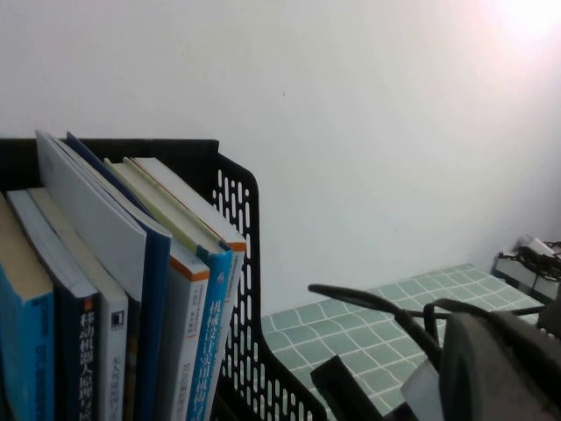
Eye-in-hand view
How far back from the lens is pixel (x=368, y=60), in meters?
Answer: I'd estimate 0.724 meters.
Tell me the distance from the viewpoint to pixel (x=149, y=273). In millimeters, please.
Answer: The camera is 335 millimeters from pixel (x=149, y=273).
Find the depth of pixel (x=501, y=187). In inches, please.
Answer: Pixel (x=501, y=187) sits about 42.7 inches away.
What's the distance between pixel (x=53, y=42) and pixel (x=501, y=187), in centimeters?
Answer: approx 88.9 centimeters
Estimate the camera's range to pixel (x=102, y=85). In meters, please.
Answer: About 0.531 meters from the camera.
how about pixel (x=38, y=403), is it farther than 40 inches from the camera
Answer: no
